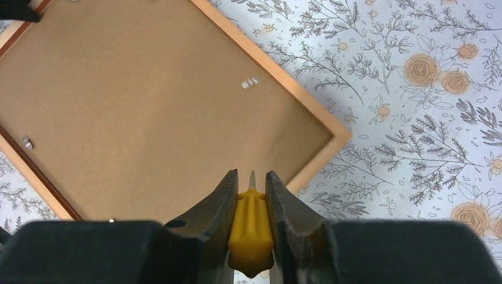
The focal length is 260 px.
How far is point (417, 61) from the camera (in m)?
0.304
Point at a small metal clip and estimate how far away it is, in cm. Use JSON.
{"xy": [28, 145], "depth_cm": 34.8}
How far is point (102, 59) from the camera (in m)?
0.342
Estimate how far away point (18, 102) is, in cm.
35.4
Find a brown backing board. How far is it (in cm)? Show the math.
Position in the image: (137, 112)
Opposite edges: (74, 207), (237, 30)
Size in pixels = √((237 − 74)² + (207 − 30)²) = 241 px
True size ≈ 31.5 cm
Depth = focal length × true size / size in pixels = 260 × 31.5 / 241 = 34.0 cm
